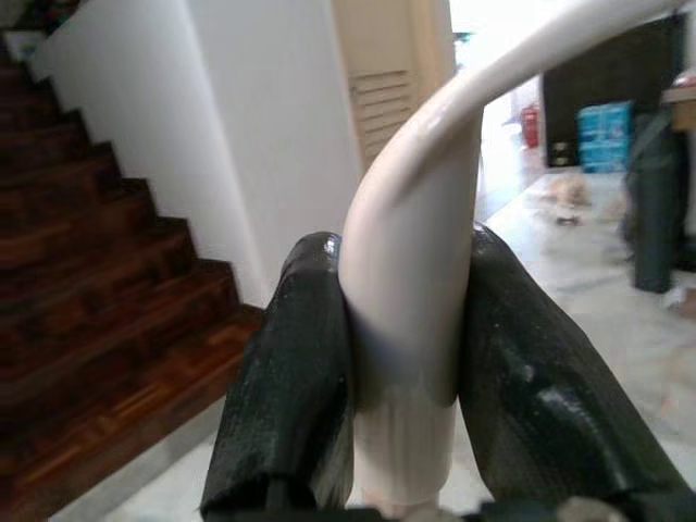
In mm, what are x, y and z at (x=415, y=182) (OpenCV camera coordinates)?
(9, -9, 58)

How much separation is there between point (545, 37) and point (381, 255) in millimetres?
52

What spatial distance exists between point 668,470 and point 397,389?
0.174ft

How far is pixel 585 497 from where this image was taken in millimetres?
82

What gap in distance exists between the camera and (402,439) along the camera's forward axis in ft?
0.272

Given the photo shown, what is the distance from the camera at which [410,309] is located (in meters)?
0.066

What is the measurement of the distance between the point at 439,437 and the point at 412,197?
0.051m

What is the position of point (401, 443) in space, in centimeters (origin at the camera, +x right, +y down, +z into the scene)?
(1.0, 3.6, 8.3)

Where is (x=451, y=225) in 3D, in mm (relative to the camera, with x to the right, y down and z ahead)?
(14, -4, 62)

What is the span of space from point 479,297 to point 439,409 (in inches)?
0.95

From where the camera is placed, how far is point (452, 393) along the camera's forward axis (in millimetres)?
78

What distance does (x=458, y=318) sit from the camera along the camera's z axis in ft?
0.226

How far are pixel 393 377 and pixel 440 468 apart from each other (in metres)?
0.033

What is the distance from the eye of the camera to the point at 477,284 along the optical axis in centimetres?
6.9

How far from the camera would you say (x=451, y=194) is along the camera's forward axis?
0.060m

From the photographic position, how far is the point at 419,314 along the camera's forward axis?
0.067 meters

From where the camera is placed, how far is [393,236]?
2.41 inches
